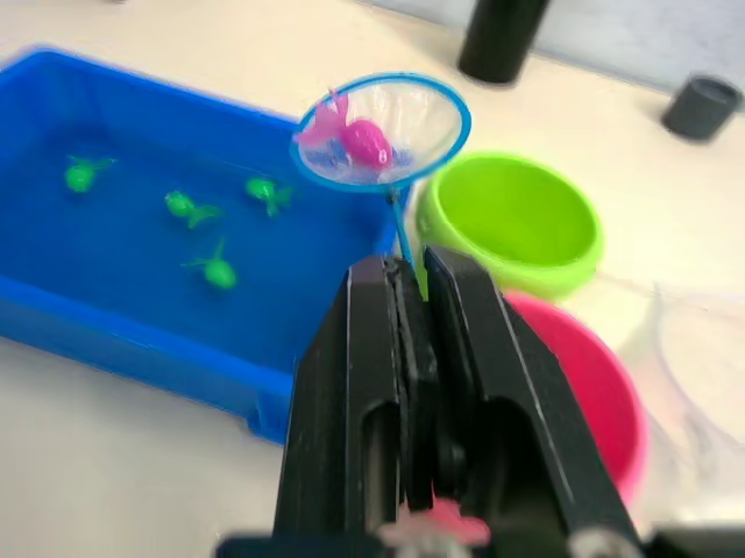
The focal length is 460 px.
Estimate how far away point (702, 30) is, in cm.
60.4
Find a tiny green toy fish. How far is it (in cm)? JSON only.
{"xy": [260, 188], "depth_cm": 34.2}
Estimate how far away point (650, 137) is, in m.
0.566
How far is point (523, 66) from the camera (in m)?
0.577
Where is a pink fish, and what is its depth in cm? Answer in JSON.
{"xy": [363, 140], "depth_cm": 20.2}
